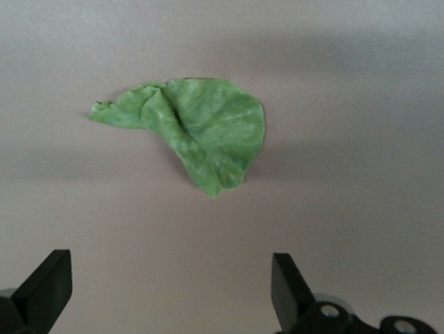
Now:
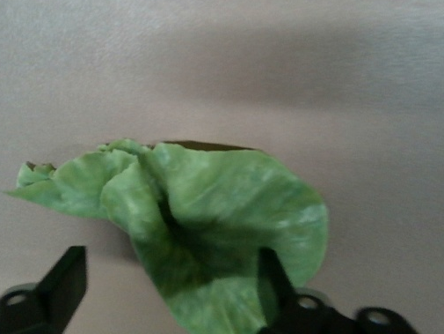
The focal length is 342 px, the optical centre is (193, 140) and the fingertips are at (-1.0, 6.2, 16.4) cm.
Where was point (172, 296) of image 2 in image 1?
[186, 159]
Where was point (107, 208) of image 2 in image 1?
[145, 120]
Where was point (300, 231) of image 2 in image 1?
[249, 119]
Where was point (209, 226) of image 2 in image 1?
[201, 121]
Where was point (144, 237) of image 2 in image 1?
[168, 129]
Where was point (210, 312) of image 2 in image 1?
[206, 168]
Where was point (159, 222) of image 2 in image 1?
[175, 121]
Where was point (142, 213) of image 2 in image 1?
[165, 117]
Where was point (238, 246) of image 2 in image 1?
[218, 131]
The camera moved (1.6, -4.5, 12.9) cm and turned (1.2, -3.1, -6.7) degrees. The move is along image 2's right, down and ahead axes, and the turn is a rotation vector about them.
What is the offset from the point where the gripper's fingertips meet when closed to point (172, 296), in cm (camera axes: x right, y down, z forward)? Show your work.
Match in image 1: (186, 159)
Lens distortion: small
Without the rotation = (186, 159) rotated by (-1.2, 3.1, 6.7) degrees = (202, 166)
Shift in y = 166 − 296 = -130 px
Pixels from centre = 166 − 140 = 26 px
Depth = (focal length × move down − pixels from centre × move ahead) / shift = (342 × (-4.5) − 26 × 12.9) / (-130) = (-1539 − 335.4) / (-130) = -1874.4 / (-130) = 14.4 cm
Right of the camera = (x − centre x) × depth / focal length = (172 − 193) × 14.4 / 342 = -0.9 cm
Down from the camera = (y − centre y) × depth / focal length = (296 − 140) × 14.4 / 342 = 6.6 cm
From the fingertips = (right, down, depth) − fingertips = (-0.9, 6.6, 14.4) − (-1.0, 6.2, 16.4) = (0.1, 0.4, -2.0) cm
Between the fingers? yes
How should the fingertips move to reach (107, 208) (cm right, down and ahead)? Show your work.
Match in image 1: (145, 120)
Lens distortion: small
Without the rotation = (145, 120) rotated by (-1.2, 3.1, 6.7) degrees = (166, 123)
Shift in y = 123 − 208 = -85 px
Pixels from centre = 123 − 140 = -17 px
Depth = (focal length × move down − pixels from centre × move ahead) / shift = (342 × (-4.5) − (-17) × 12.9) / (-85) = (-1539 − (-219.3)) / (-85) = -1319.7 / (-85) = 15.5 cm
Right of the camera = (x − centre x) × depth / focal length = (107 − 193) × 15.5 / 342 = -3.9 cm
Down from the camera = (y − centre y) × depth / focal length = (208 − 140) × 15.5 / 342 = 3.1 cm
From the fingertips = (right, down, depth) − fingertips = (-3.9, 3.1, 15.5) − (-1.0, 6.2, 16.4) = (-2.9, -3.1, -0.9) cm
Between the fingers? no
